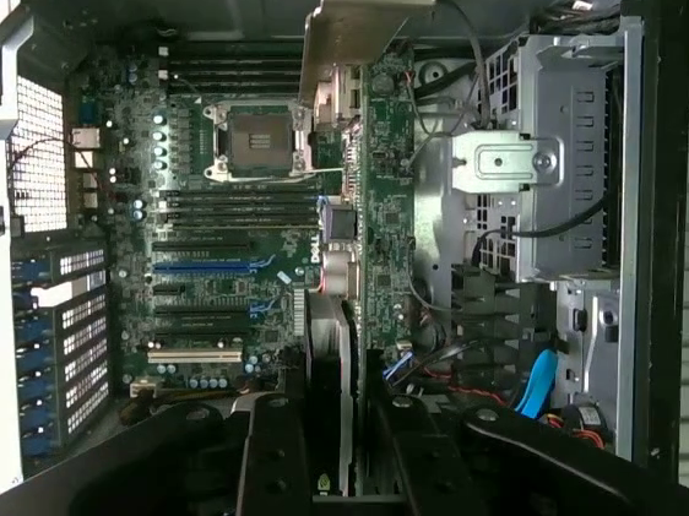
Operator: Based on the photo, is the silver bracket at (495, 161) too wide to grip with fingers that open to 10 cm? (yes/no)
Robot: No.
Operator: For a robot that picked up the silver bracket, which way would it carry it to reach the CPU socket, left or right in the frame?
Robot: Left.
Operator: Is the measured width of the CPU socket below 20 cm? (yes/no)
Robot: Yes.
